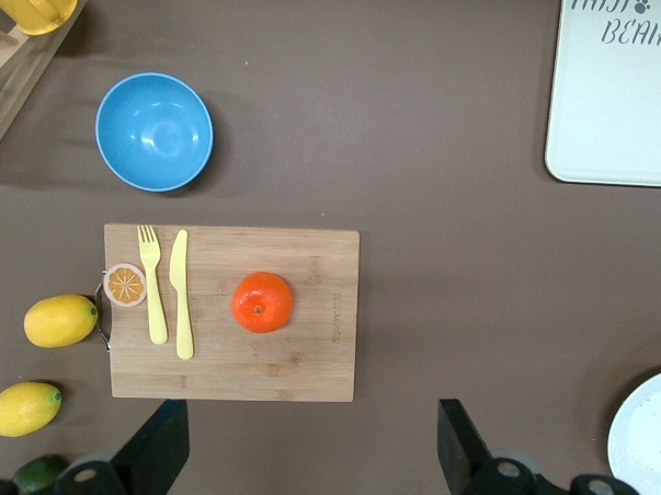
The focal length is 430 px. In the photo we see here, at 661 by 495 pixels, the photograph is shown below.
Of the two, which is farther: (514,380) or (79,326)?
(514,380)

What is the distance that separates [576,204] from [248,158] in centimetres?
44.1

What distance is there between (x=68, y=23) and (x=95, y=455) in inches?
22.35

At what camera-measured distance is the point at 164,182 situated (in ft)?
1.73

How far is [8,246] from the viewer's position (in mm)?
565

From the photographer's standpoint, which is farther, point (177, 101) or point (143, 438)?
point (177, 101)

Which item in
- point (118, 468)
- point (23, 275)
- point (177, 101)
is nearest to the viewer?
point (118, 468)

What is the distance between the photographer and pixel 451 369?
1.931 ft

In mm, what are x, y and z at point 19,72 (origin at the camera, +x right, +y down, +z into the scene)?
(-372, -209, 514)

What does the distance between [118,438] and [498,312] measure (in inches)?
22.01

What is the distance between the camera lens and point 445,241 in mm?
567

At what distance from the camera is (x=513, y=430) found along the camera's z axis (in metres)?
0.60

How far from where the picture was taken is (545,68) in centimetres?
53.9

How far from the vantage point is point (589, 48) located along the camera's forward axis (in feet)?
1.76

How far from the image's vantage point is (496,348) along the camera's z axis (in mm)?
585

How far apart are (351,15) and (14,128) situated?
44.9 cm

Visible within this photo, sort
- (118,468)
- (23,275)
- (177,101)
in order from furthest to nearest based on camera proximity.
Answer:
(23,275)
(177,101)
(118,468)

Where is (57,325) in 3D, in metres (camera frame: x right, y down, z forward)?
(-0.333, 0.096, 0.523)

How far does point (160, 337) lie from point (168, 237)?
0.444 feet

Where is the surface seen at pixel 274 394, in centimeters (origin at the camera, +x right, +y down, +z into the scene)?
(-7.6, 20.2, 58.2)

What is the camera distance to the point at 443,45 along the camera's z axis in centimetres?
53.5

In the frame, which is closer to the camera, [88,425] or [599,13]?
[599,13]

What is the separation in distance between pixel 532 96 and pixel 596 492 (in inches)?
21.86
